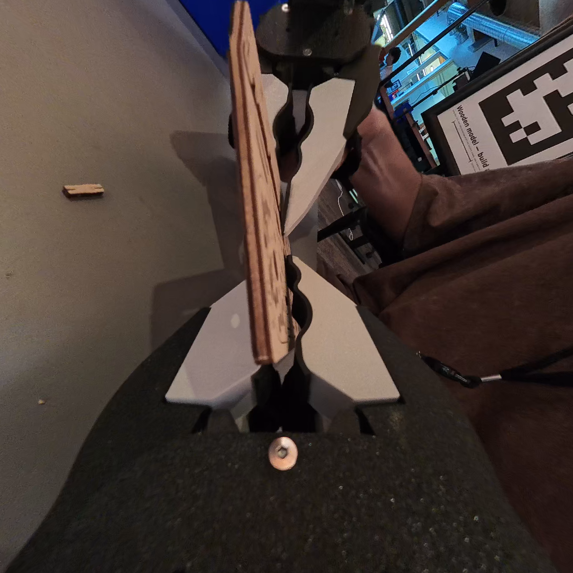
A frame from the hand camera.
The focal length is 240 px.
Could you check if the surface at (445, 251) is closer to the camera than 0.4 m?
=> Yes
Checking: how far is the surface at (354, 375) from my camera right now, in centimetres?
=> Approximately 7.0 cm
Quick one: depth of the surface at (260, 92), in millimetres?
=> Approximately 75 mm
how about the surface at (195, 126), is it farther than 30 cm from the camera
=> No
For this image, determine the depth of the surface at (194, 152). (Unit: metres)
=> Approximately 0.185 m
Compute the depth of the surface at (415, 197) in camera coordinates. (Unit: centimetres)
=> Approximately 32.9 cm
